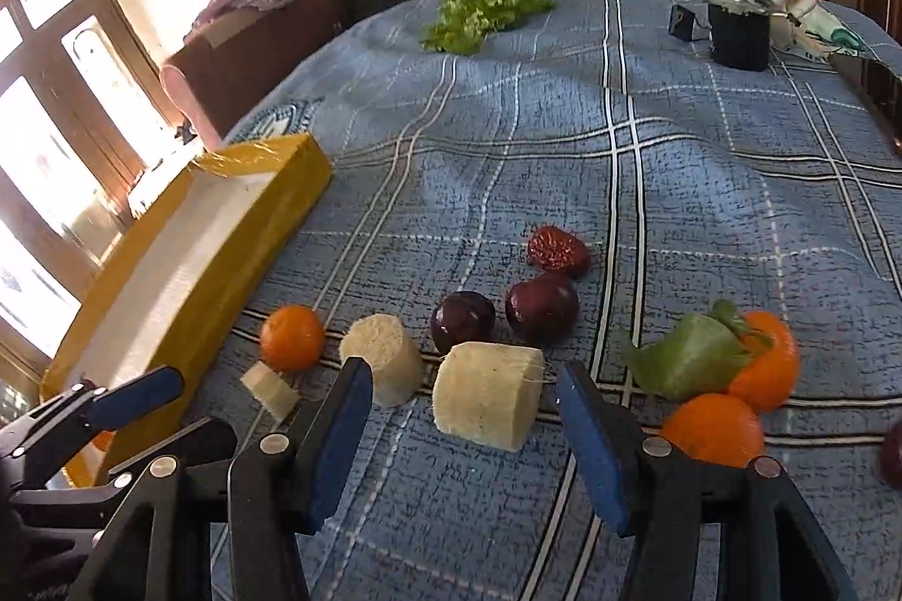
width of the pale chunk:
0.04 m
viewer distance to the pale chunk:
0.12 m
dist the pale chunk seen at (x=488, y=394) to the green leaf seen at (x=688, y=355):
0.07 m
